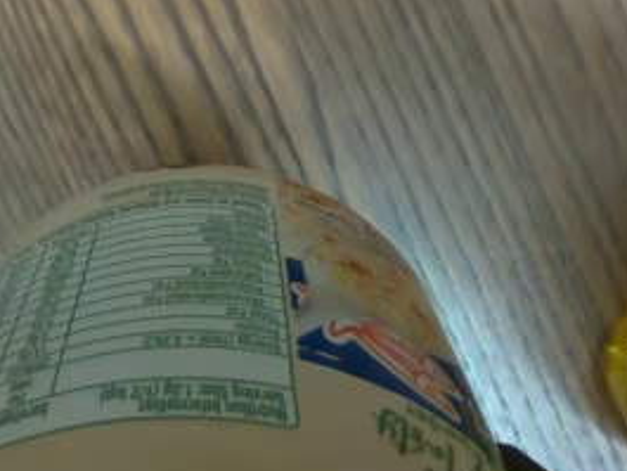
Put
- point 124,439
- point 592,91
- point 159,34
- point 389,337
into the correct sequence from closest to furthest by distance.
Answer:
point 124,439, point 389,337, point 159,34, point 592,91

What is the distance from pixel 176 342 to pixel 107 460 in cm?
1.4

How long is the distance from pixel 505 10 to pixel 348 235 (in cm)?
9.4

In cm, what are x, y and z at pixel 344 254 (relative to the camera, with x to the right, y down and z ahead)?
(0.3, 0.2, 9.2)

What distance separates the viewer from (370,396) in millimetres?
73

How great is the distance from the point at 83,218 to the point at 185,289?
22mm

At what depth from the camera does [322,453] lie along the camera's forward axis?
0.07 m

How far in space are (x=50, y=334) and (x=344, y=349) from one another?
2.9 centimetres

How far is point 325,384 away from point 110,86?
0.10m

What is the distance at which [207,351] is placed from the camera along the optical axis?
0.07 meters

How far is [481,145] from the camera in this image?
0.17m

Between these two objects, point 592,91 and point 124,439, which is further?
point 592,91

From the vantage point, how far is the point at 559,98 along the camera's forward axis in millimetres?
175

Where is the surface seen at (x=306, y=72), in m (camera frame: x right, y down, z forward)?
(-0.002, -0.034, 0.163)

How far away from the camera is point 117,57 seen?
0.15 metres

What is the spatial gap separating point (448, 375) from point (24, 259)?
5.1 centimetres

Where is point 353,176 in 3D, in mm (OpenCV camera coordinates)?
(8, -13, 167)

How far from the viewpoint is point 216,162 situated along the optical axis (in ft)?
0.53

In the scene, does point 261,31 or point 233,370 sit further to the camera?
point 261,31

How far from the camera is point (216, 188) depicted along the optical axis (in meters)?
0.10

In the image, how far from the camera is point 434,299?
173 mm

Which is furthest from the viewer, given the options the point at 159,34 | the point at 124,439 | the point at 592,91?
the point at 592,91

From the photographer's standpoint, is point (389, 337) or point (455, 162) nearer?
point (389, 337)
